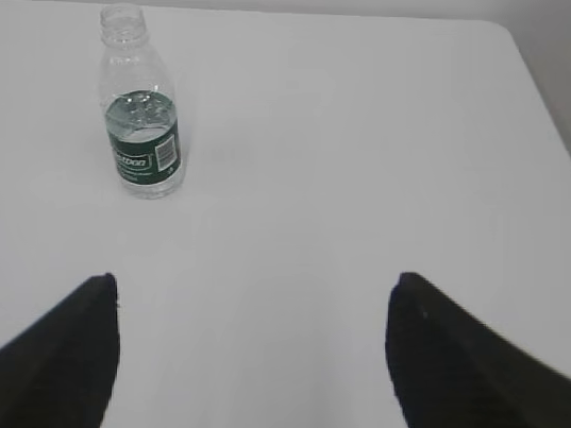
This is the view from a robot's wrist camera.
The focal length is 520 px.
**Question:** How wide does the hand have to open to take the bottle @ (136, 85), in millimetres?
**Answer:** about 55 millimetres

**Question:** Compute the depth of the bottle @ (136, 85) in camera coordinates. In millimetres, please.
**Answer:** about 388 millimetres

